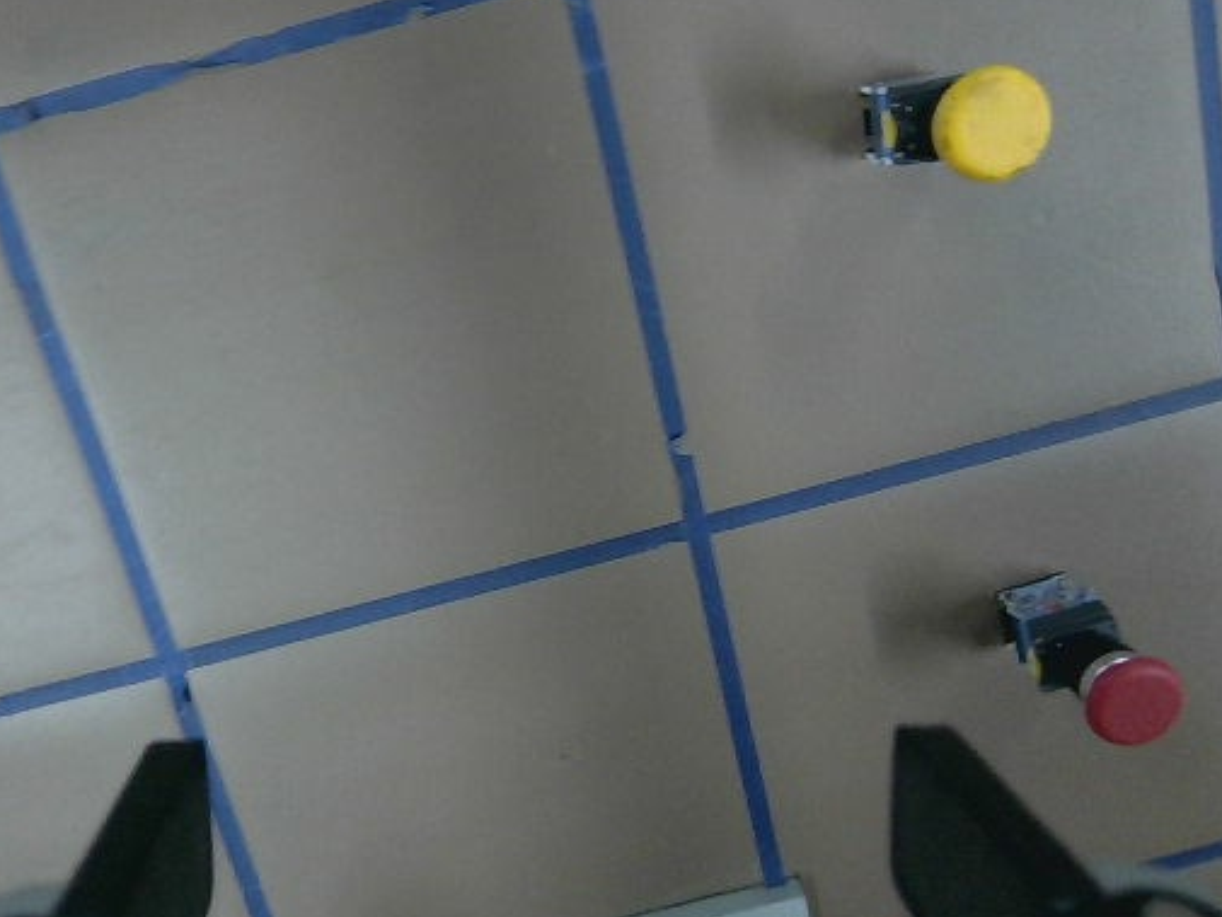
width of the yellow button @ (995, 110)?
0.039 m
